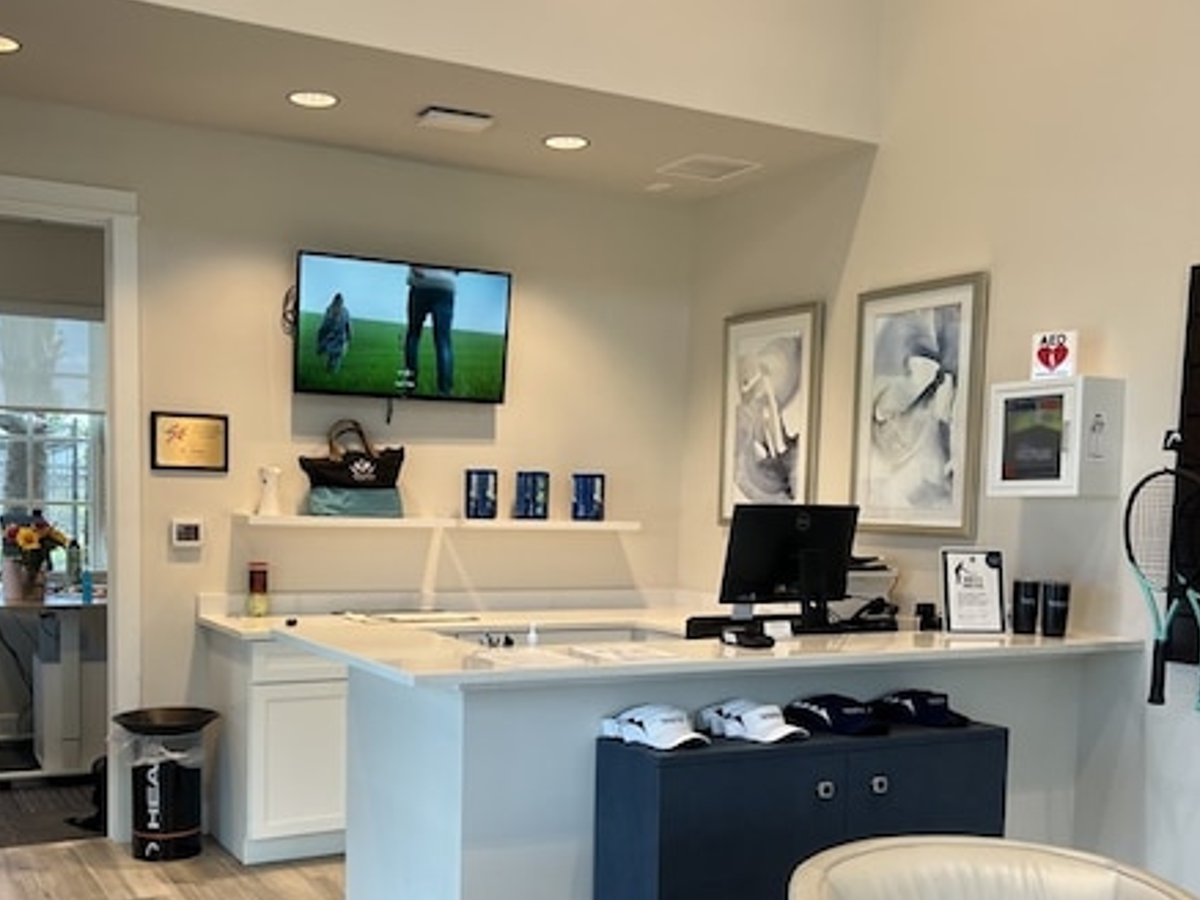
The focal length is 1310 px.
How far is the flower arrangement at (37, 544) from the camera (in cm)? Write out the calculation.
Endpoints: (3, 518), (49, 565)
Physical size ~ 31.1 cm
Apparent size = sqrt((49 - 3)**2 + (565 - 518)**2) = 66 px
Depth = focal length * physical size / apparent size = 1310 * 31.1 / 66 = 617.3 cm
